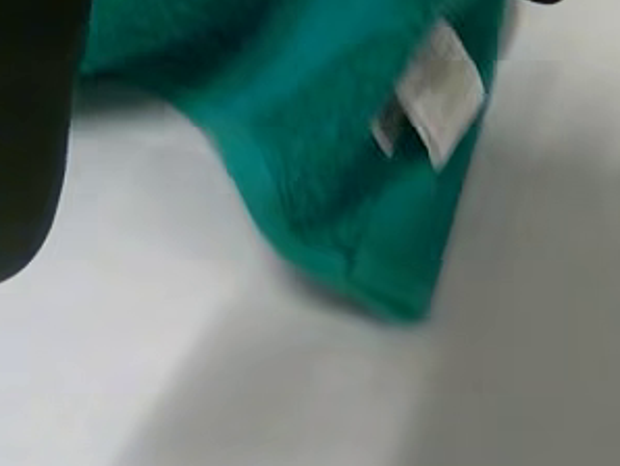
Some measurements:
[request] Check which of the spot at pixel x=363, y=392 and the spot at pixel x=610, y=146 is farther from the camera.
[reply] The more distant is the spot at pixel x=610, y=146.
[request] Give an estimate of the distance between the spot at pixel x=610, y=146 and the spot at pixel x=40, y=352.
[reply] roughly 0.149 meters
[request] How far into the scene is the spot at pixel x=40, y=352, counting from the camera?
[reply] Close to 0.177 meters.
